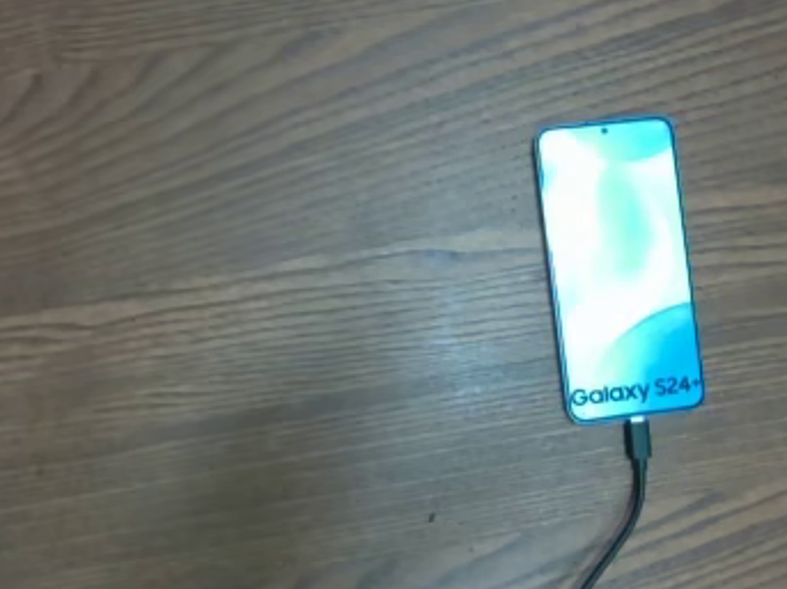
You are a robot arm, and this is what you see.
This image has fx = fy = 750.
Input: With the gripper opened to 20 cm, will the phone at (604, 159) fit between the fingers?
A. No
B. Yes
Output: B
